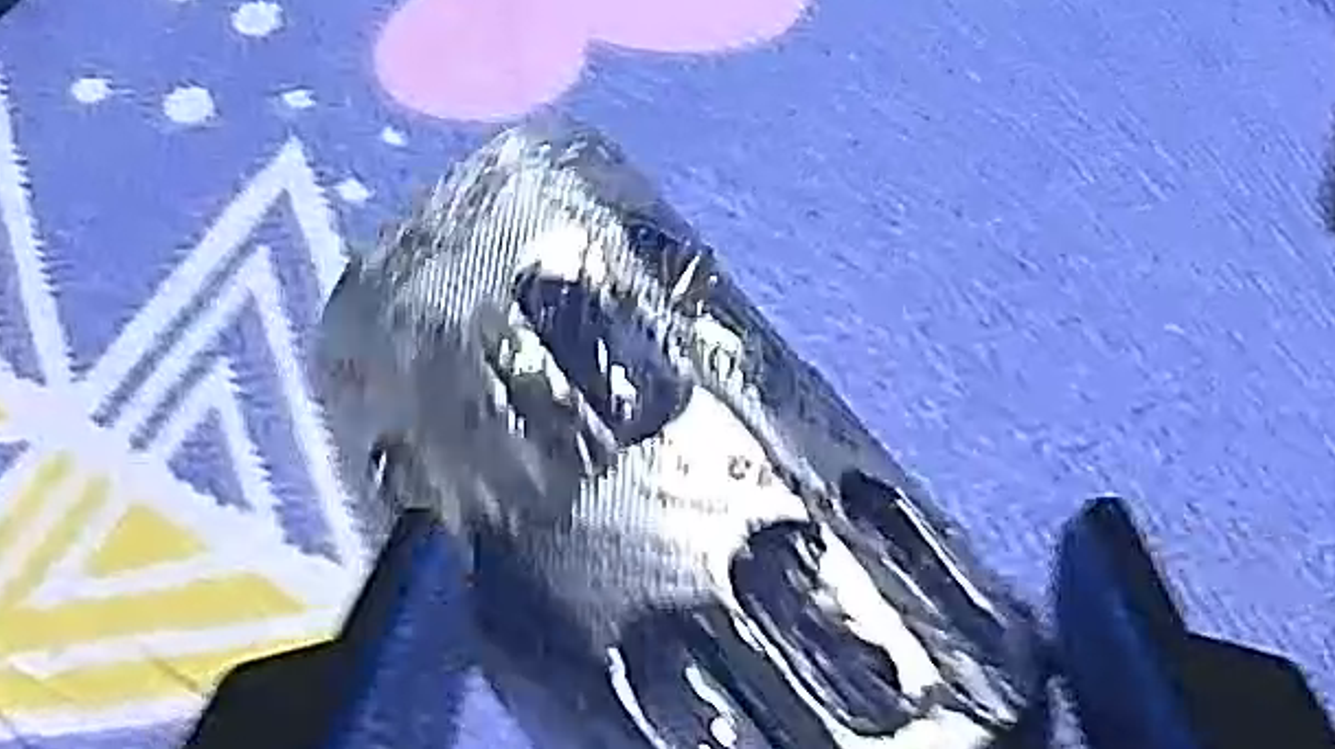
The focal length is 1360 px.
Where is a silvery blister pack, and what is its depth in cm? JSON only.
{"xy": [744, 640], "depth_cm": 10.9}
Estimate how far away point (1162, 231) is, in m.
0.168
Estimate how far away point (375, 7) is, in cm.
17.6
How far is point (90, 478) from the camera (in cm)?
13.1
